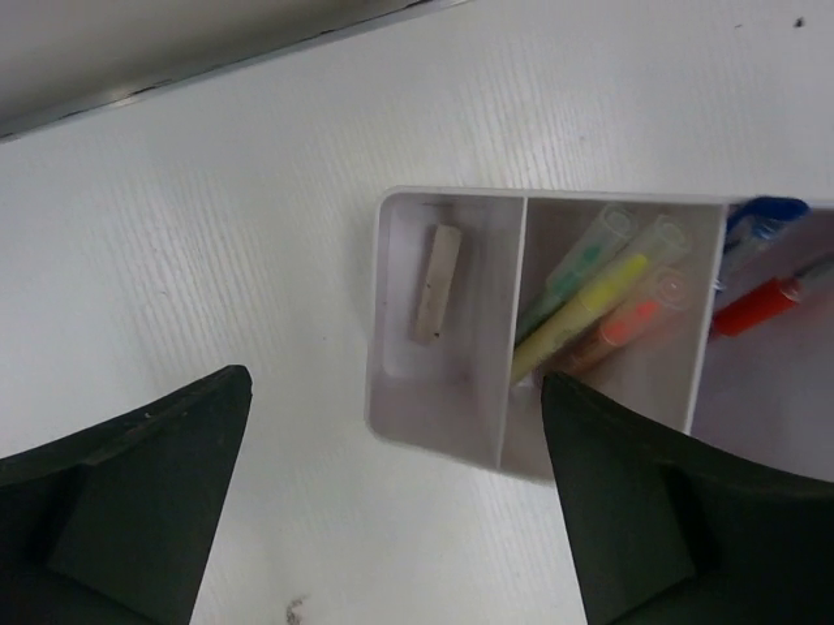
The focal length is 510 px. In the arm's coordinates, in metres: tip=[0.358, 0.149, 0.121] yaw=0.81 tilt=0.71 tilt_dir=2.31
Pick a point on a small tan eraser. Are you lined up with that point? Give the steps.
Small tan eraser: at (447, 237)
Going straight down, the gripper lands at: (390, 317)
Offset right in the picture ≈ 0.027 m
Offset up in the picture ≈ 0.038 m
Picture right, in the arm's axes = (cos(yaw), sin(yaw)) = (cos(0.81), sin(0.81)) = (0.689, 0.724)
Picture up, in the arm's axes = (-sin(yaw), cos(yaw)) = (-0.724, 0.689)
Move = offset right × picture right + offset up × picture up = 0.027 × (0.689, 0.724) + 0.038 × (-0.724, 0.689) = (-0.009, 0.046) m
Goal = tip + move = (0.358, 0.149) + (-0.009, 0.046) = (0.349, 0.195) m
Length of the move = √((-0.009)² + 0.046²) = 0.047 m
Lined up (within 0.02 m)? 0.047 ≥ 0.02, so no
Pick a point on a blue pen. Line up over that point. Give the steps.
Blue pen: at (760, 220)
Going straight down, the gripper lands at: (390, 317)
Offset right in the picture ≈ 0.098 m
Offset up in the picture ≈ 0.045 m
Picture right, in the arm's axes = (cos(yaw), sin(yaw)) = (cos(0.81), sin(0.81)) = (0.689, 0.724)
Picture up, in the arm's axes = (-sin(yaw), cos(yaw)) = (-0.724, 0.689)
Move = offset right × picture right + offset up × picture up = 0.098 × (0.689, 0.724) + 0.045 × (-0.724, 0.689) = (0.035, 0.102) m
Goal = tip + move = (0.358, 0.149) + (0.035, 0.102) = (0.393, 0.251) m
Length of the move = √(0.035² + 0.102²) = 0.108 m
Lined up already (within 0.02 m)? 0.108 ≥ 0.02, so no
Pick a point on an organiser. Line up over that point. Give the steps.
Organiser: at (441, 397)
Going straight down, the gripper lands at: (390, 317)
Offset right in the picture ≈ 0.024 m
Offset up in the picture ≈ -0.035 m
Picture right, in the arm's axes = (cos(yaw), sin(yaw)) = (cos(0.81), sin(0.81)) = (0.689, 0.724)
Picture up, in the arm's axes = (-sin(yaw), cos(yaw)) = (-0.724, 0.689)
Move = offset right × picture right + offset up × picture up = 0.024 × (0.689, 0.724) + (-0.035) × (-0.724, 0.689) = (0.042, -0.007) m
Goal = tip + move = (0.358, 0.149) + (0.042, -0.007) = (0.400, 0.142) m
Length of the move = √(0.042² + (-0.007)²) = 0.043 m
Lined up already (within 0.02 m)? 0.043 ≥ 0.02, so no
